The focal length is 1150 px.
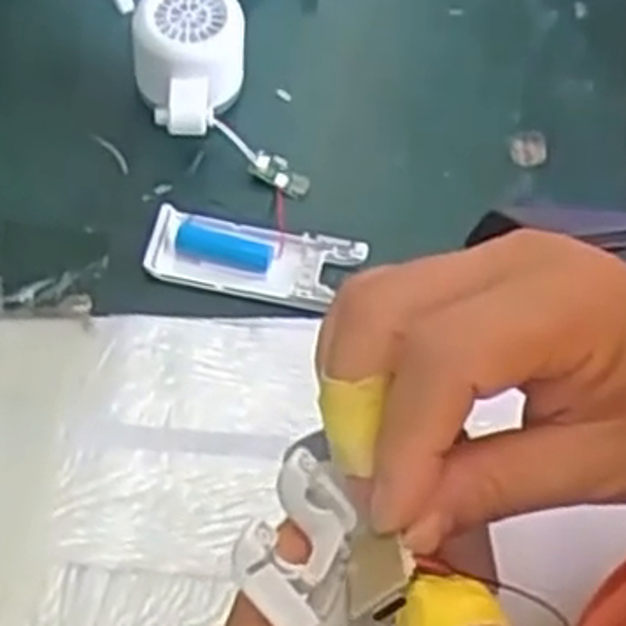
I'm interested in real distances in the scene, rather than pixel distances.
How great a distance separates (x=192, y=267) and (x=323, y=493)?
0.998 ft

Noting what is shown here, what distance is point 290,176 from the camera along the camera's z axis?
1.965 feet

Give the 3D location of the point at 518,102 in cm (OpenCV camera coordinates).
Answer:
(11.4, -11.7, 63.9)

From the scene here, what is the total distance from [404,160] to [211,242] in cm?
11.9

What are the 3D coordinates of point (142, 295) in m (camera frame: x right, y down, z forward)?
(-0.082, -0.009, 0.551)

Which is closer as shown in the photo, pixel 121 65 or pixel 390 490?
pixel 390 490

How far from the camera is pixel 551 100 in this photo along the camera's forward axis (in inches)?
25.14

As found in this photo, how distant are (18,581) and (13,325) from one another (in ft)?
0.406

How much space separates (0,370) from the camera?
0.528 m

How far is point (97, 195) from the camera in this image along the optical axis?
0.594 m

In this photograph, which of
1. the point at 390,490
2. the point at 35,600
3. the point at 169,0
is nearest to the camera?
the point at 390,490

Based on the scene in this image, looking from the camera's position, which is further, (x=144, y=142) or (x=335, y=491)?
(x=144, y=142)

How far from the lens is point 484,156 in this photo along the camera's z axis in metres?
0.618

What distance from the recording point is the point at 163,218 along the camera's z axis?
1.887 ft

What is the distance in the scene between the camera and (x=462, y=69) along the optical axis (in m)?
0.654

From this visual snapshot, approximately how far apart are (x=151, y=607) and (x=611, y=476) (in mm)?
256

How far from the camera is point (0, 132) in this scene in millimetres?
617

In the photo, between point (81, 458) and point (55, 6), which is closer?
point (81, 458)

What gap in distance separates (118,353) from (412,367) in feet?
0.976

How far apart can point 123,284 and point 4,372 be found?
2.81 inches

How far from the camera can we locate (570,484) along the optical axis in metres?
0.276

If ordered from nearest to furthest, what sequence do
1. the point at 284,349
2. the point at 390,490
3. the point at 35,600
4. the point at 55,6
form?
1. the point at 390,490
2. the point at 35,600
3. the point at 284,349
4. the point at 55,6

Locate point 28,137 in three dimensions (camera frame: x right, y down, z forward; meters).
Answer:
(-0.154, -0.095, 0.615)
